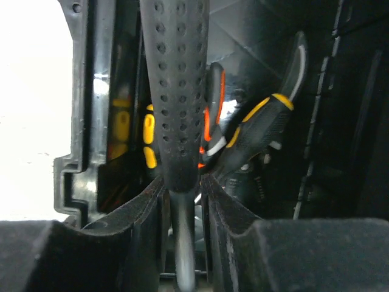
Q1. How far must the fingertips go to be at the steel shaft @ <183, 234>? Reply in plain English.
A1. Around 38 millimeters to the steel shaft @ <183, 234>.

